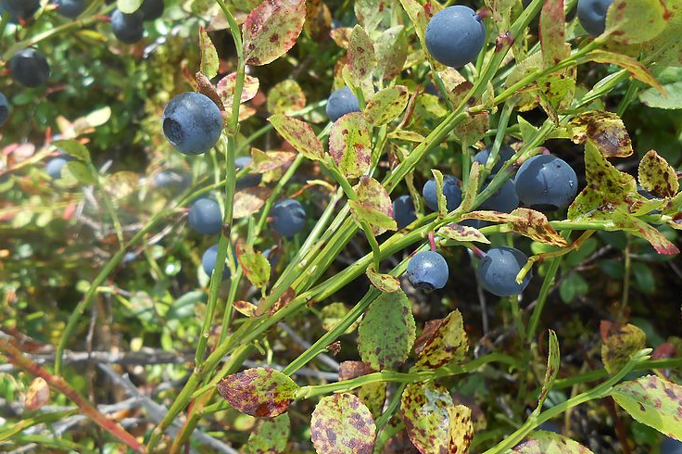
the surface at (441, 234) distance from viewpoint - 10.2 cm
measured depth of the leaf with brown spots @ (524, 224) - 9.7 cm
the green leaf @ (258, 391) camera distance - 10.6 cm
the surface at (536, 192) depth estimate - 10.3 cm
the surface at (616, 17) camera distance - 8.4 cm
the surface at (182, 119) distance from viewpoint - 10.4 cm
